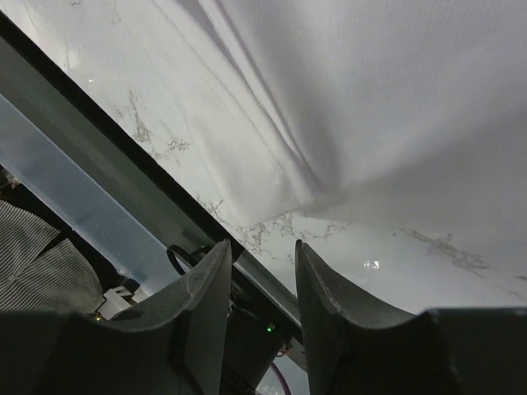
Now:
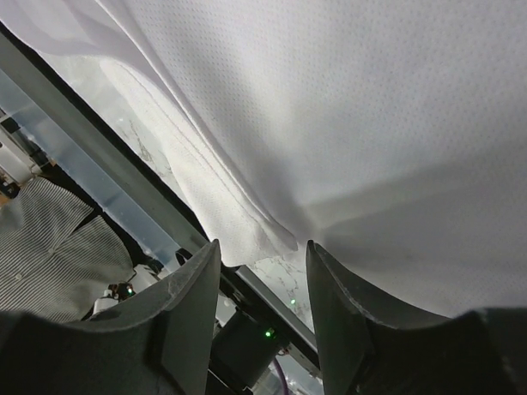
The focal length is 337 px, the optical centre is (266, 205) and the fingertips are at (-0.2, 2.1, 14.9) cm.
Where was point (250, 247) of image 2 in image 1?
[270, 200]
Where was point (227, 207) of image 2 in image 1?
[249, 157]
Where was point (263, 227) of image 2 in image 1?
[290, 175]
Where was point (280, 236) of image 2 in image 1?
[308, 183]
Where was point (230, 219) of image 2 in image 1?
[252, 171]
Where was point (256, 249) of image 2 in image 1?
[276, 203]
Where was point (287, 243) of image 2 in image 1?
[314, 194]
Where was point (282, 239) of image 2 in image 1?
[310, 188]
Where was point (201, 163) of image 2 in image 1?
[228, 105]
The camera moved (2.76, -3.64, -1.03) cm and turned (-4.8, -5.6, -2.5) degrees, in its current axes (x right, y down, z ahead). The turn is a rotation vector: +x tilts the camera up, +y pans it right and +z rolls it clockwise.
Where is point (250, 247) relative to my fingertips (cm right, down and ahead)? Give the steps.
In image 1: (270, 200)
Lens distortion: small
Without the rotation = (270, 200) rotated by (4.8, 5.6, 2.5) degrees = (304, 172)
Parallax in y = 172 − 247 = -75 px
Pixels from centre = 172 − 205 = -33 px
Depth = (focal length × move down − pixels from centre × move ahead) ÷ parallax = (337 × (-3.64) − (-33) × (-1.03)) ÷ (-75) = (-1226.68 − 33.99) ÷ (-75) = -1260.67 ÷ (-75) = 16.8 cm
Right of the camera = (x − centre x) × depth ÷ focal length = (250 − 266) × 16.8 ÷ 337 = -0.8 cm
Down from the camera = (y − centre y) × depth ÷ focal length = (247 − 205) × 16.8 ÷ 337 = 2.1 cm
From the fingertips = (right, down, depth) − fingertips = (-0.8, 2.1, 16.8) − (-0.2, 2.1, 14.9) = (-0.6, 0.0, 1.9) cm
Is that point where the fingertips would close? maybe
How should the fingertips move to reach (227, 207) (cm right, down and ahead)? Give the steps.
In image 1: (249, 157)
Lens distortion: small
Without the rotation = (249, 157) rotated by (4.8, 5.6, 2.5) degrees = (285, 128)
Parallax in y = 128 − 207 = -79 px
Pixels from centre = 128 − 205 = -77 px
Depth = (focal length × move down − pixels from centre × move ahead) ÷ parallax = (337 × (-3.64) − (-77) × (-1.03)) ÷ (-79) = (-1226.68 − 79.31) ÷ (-79) = -1305.99 ÷ (-79) = 16.5 cm
Right of the camera = (x − centre x) × depth ÷ focal length = (227 − 266) × 16.5 ÷ 337 = -1.9 cm
Down from the camera = (y − centre y) × depth ÷ focal length = (207 − 205) × 16.5 ÷ 337 = 0.1 cm
From the fingertips = (right, down, depth) − fingertips = (-1.9, 0.1, 16.5) − (-0.2, 2.1, 14.9) = (-1.7, -2.0, 1.6) cm
Is that point where the fingertips would close? no
